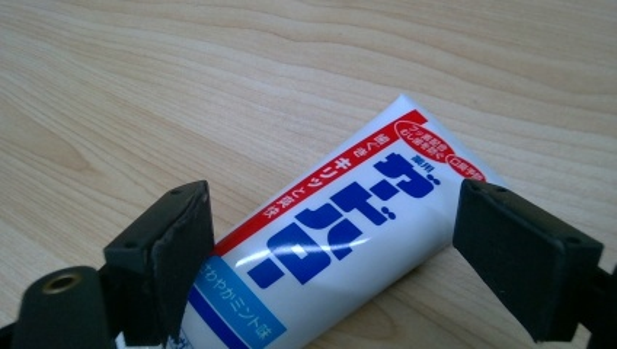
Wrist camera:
### Is pixel 136,80 further away from the camera than pixel 223,205?
yep

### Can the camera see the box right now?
nope

